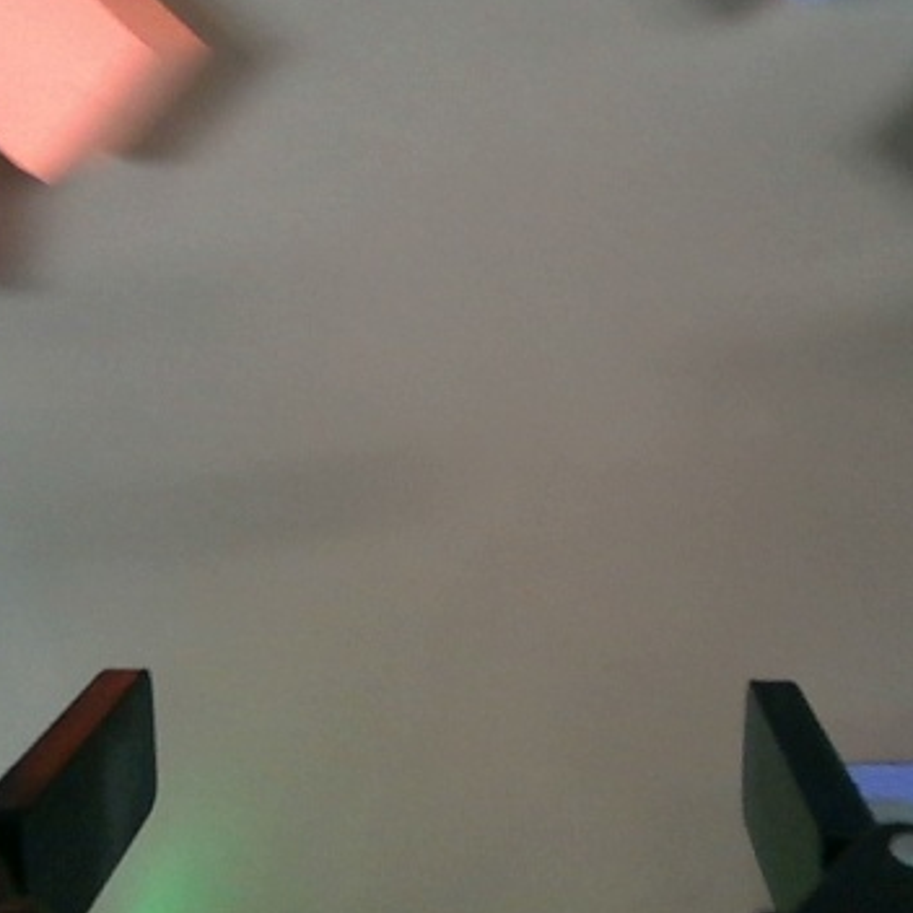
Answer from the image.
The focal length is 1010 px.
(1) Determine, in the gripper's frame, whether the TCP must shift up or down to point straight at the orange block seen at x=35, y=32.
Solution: up
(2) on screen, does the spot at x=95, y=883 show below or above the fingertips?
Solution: below
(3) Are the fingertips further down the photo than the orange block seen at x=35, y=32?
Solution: yes
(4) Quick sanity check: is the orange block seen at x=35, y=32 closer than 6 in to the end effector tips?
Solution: no
